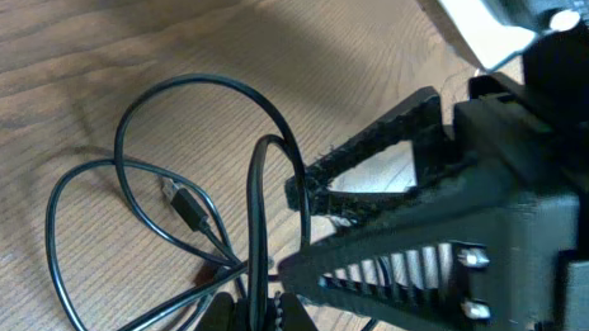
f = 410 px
The distance between the camera and the spot at (395, 274) comes out to 5.4 inches.
The distance between the camera and the spot at (128, 74) comes out to 11.1 inches.
The distance between the camera and the spot at (463, 4) comes out to 4.5 inches.
